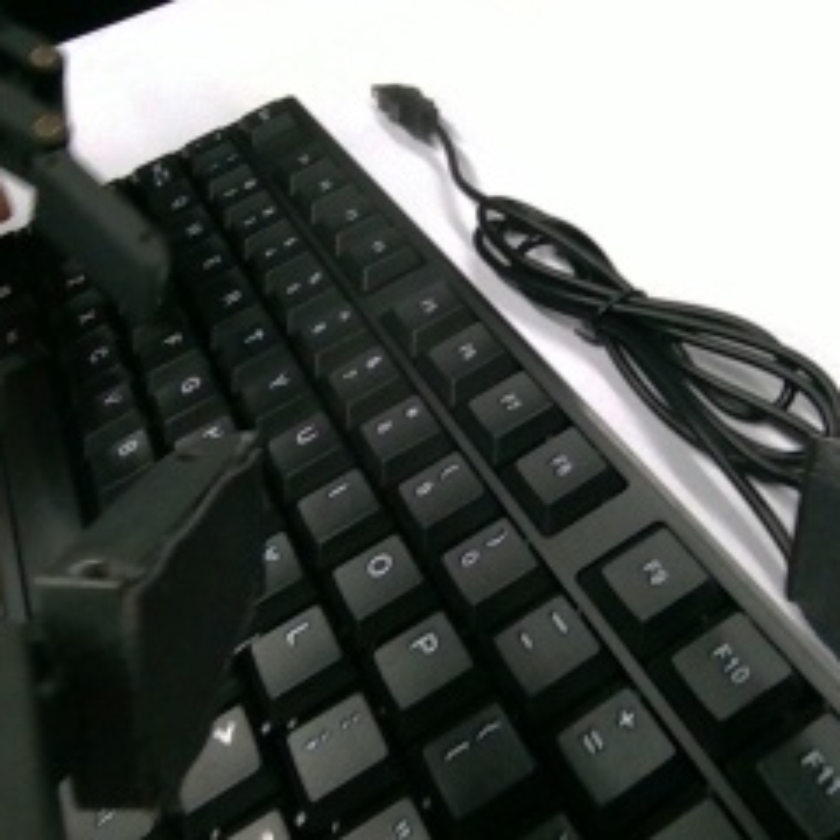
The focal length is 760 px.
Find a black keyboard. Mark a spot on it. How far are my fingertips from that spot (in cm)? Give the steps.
Where the fingertips would meet: pixel (511, 478), depth ≈ 11.2 cm
Black keyboard: pixel (526, 673), depth ≈ 12.4 cm
Ahead = object depth - fingertip depth = 12.4 - 11.2 = 1.2 cm
Right of the fingertips ≈ 0.4 cm
Down from the fingertips ≈ 3.3 cm
Total distance = √(ahead² + right² + down²) = √(1.2² + 0.4² + 3.3²) = 3.5 cm
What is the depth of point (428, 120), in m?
0.26
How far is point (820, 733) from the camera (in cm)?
10.9
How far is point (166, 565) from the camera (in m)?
0.07
